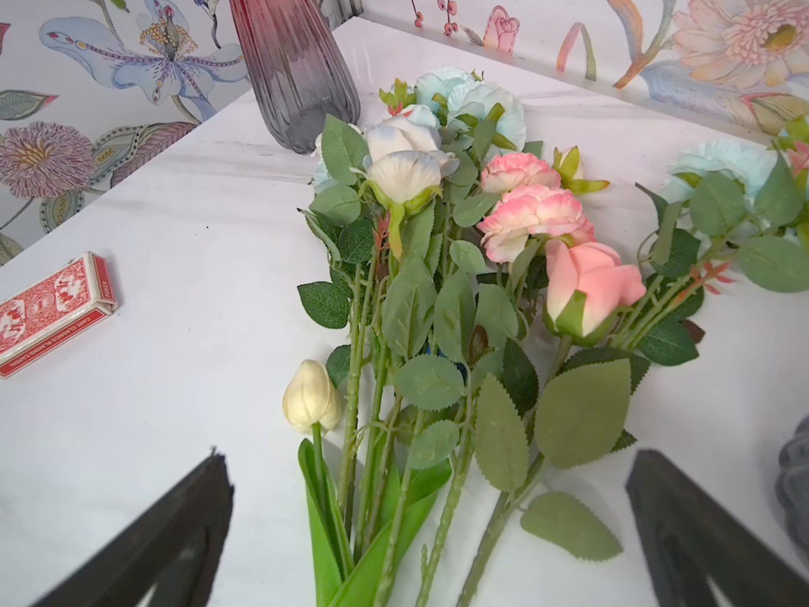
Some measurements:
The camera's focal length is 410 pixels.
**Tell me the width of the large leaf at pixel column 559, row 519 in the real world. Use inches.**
Approximately 1.0 in.

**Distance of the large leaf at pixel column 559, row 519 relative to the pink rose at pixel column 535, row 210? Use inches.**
6.5 in or so.

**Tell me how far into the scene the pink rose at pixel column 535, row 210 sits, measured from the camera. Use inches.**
Close to 10.3 in.

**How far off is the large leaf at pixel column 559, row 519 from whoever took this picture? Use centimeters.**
The depth is 21.6 cm.

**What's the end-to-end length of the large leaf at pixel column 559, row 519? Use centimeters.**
5.3 cm end to end.

